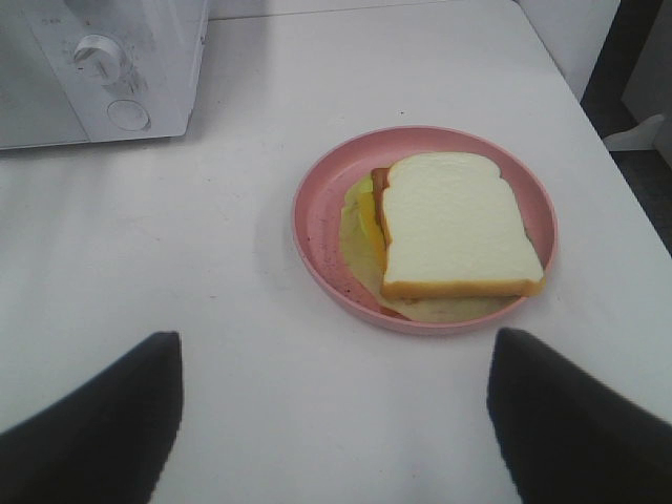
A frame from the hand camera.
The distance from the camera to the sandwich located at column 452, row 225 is 387mm.
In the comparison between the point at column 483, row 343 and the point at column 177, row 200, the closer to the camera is the point at column 483, row 343.
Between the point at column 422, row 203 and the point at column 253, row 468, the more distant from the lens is the point at column 422, row 203.
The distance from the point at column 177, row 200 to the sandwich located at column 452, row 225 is 252mm.
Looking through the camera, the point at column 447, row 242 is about 377mm away.
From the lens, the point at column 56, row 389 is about 373mm away.
